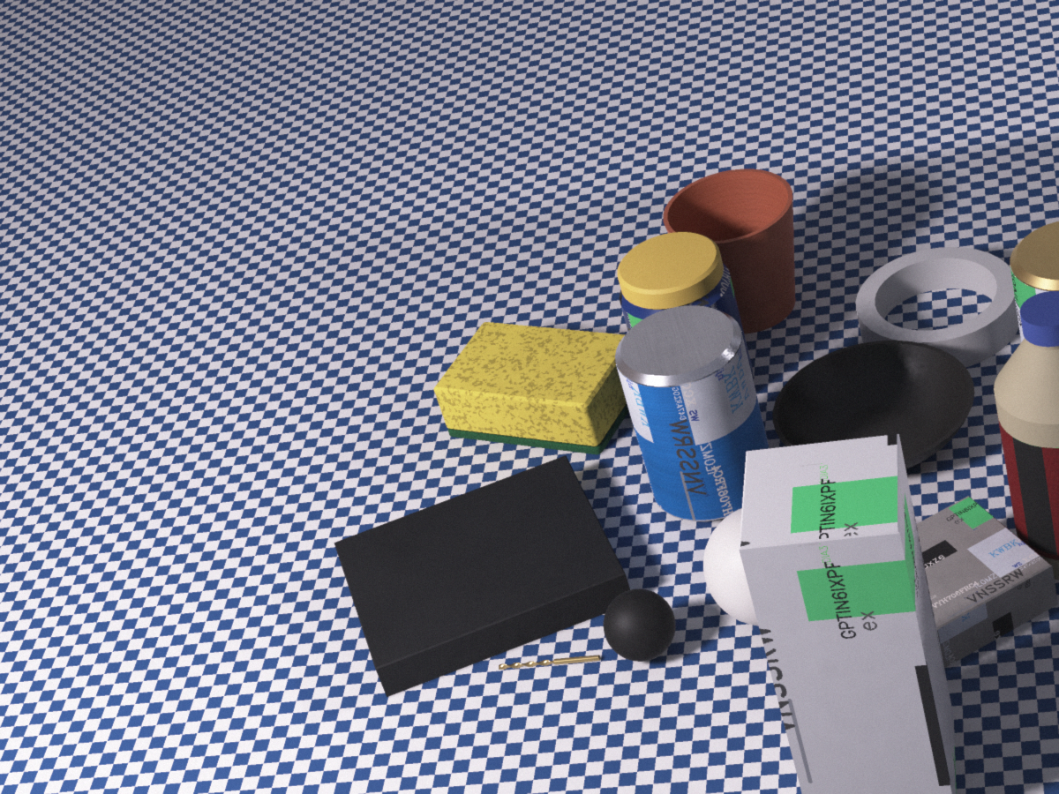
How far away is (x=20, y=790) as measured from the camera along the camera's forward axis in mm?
1274

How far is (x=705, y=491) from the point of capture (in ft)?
4.23

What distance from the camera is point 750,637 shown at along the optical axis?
48.17 inches

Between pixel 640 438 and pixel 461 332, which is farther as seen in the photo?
pixel 461 332

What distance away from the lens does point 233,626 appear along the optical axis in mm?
1342

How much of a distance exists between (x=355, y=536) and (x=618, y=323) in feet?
0.85

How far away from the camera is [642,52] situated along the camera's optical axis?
178.3cm

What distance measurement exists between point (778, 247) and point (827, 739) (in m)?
0.43

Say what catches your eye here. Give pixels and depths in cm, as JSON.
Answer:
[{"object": "bowl", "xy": [877, 398], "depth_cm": 135.2}]

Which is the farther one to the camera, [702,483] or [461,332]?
[461,332]

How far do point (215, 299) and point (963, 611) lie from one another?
2.282 feet

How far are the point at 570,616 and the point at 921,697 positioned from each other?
276 millimetres

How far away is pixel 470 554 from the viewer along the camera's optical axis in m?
1.30

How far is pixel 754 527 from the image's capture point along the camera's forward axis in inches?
39.45

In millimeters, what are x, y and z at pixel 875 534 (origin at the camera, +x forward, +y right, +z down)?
(979, 153, 60)

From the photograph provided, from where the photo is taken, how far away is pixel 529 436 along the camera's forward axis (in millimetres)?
1402

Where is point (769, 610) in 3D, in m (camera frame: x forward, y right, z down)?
(1.015, 0.109, 0.098)

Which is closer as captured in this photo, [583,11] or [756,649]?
[756,649]
